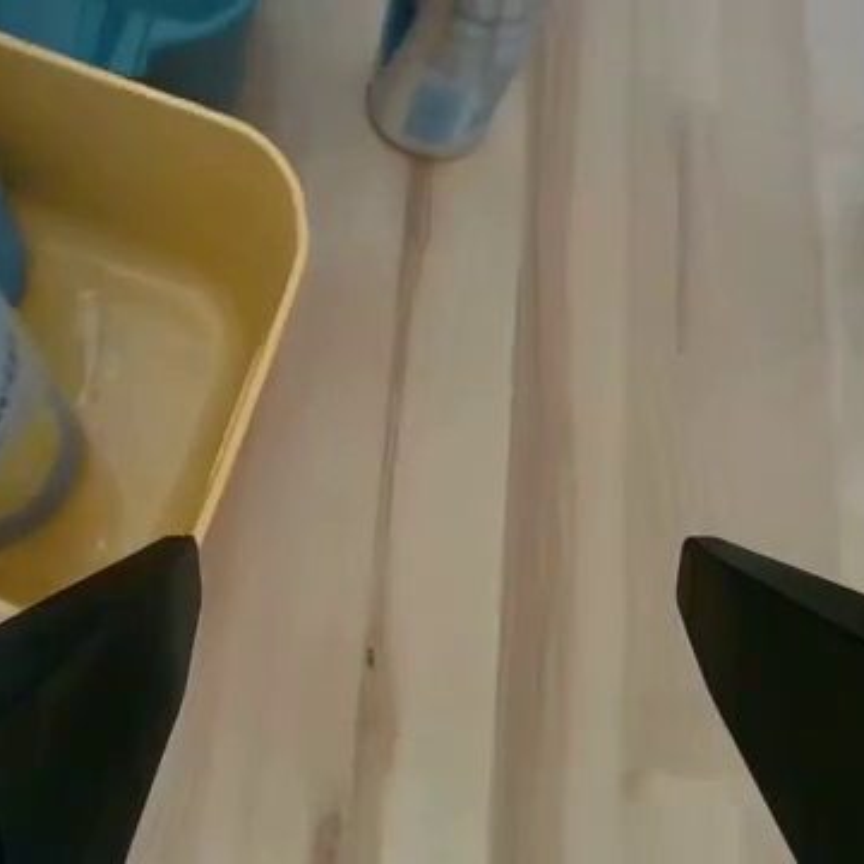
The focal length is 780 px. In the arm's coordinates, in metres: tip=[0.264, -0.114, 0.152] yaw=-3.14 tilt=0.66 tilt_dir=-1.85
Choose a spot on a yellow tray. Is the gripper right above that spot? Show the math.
Yellow tray: at (248, 313)
Where the gripper would land: (314, 625)
Error right in the picture ≈ -0.028 m
Error up in the picture ≈ 0.104 m
Picture right, in the arm's axes = (cos(yaw), sin(yaw)) = (cos(-3.14), sin(-3.14)) = (-1.000, -0.002)
Picture up, in the arm's axes = (-sin(yaw), cos(yaw)) = (0.002, -1.000)
Move = error right * picture right + error up * picture up = -0.028 * (-1.000, -0.002) + 0.104 * (0.002, -1.000) = (0.028, -0.104) m
Target = tip + move = (0.264, -0.114) + (0.028, -0.104) = (0.292, -0.218) m
Length of the move = sqrt(0.028^2 + (-0.104)^2) = 0.108 m
Lined up (within 0.02 m)? 0.108 >= 0.02, so no
